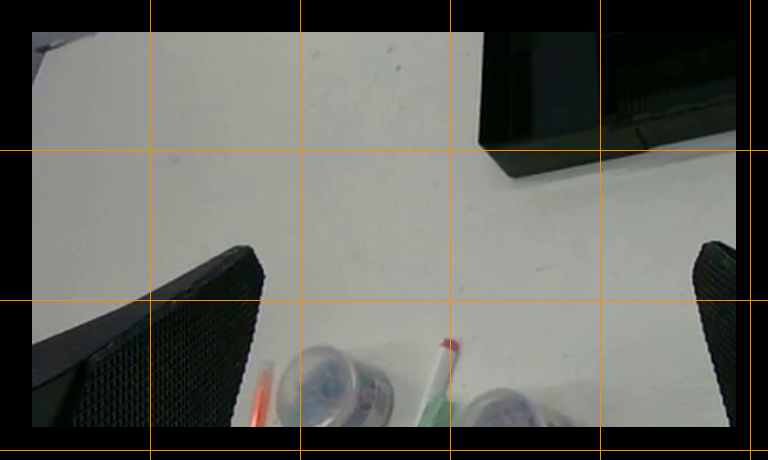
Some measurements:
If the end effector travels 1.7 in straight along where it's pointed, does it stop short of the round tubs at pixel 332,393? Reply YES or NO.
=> YES
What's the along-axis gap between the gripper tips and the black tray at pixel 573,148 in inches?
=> The remaining forward travel before the fingers are even with the black tray at pixel 573,148 is 9.8 in.
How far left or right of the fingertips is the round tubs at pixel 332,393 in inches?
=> The horizontal offset in the image from the tool tip to the round tubs at pixel 332,393 is 3.7 in left.
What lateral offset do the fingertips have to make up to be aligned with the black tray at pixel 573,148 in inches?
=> The side offset from the fingertips to the black tray at pixel 573,148 works out to 2.5 in right.
